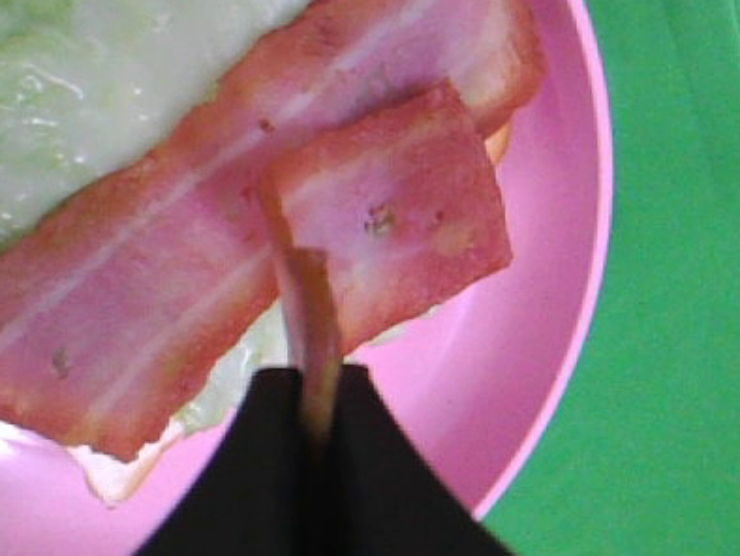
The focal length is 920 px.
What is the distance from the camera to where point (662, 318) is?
0.276 meters

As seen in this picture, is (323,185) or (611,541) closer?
(323,185)

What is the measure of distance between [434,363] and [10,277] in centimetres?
10.8

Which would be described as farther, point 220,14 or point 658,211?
point 658,211

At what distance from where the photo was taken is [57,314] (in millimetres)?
177

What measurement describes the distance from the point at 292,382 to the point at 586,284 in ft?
0.413

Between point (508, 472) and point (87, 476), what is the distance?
0.096 meters

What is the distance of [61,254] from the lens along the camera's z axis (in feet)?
0.577

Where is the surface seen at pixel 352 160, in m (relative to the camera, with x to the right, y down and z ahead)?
(-0.003, -0.023, 0.180)

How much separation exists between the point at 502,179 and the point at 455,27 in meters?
0.048

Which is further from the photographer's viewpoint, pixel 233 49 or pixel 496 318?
pixel 496 318

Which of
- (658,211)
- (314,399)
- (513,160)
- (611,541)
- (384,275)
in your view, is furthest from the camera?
(611,541)

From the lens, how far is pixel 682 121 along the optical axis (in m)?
0.260

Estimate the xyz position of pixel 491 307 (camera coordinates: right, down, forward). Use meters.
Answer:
(0.030, 0.007, 0.233)

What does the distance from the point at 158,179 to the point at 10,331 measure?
0.040 metres

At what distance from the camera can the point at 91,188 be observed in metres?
0.176

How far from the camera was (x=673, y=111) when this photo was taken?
25.8 cm

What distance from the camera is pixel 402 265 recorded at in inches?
7.43

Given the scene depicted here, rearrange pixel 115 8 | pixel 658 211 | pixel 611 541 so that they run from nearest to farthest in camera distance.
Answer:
1. pixel 115 8
2. pixel 658 211
3. pixel 611 541

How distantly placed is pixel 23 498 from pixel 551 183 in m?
0.142

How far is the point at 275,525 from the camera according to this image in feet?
0.272

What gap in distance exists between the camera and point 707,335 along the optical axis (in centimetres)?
28.4

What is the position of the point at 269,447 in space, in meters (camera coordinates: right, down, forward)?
(-0.010, 0.017, 0.096)
